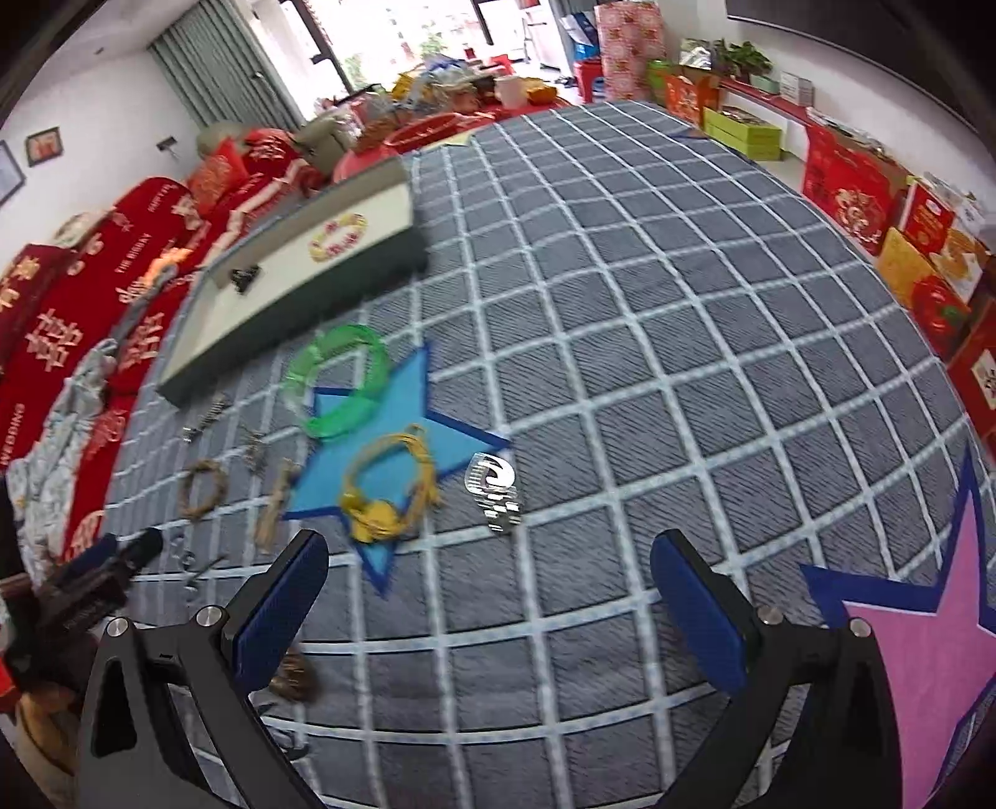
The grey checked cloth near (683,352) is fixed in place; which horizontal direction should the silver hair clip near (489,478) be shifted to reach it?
Right
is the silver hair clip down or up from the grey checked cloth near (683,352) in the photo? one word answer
Down
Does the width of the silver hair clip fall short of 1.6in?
Yes
